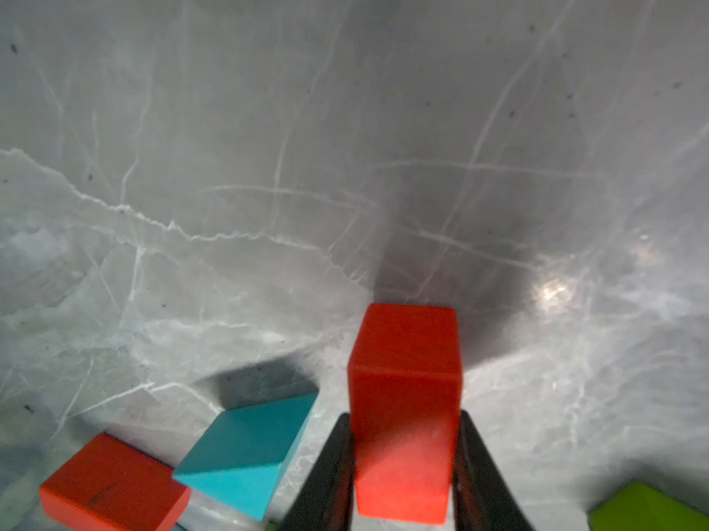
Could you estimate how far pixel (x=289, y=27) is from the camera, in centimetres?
7.9 cm
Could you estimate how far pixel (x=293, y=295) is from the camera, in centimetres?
11.4 cm
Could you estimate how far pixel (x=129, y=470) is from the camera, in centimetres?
18.7 cm
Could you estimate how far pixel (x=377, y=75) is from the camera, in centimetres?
7.7 cm
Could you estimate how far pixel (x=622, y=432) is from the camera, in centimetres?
9.5 cm
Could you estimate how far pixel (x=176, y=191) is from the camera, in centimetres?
11.1 cm
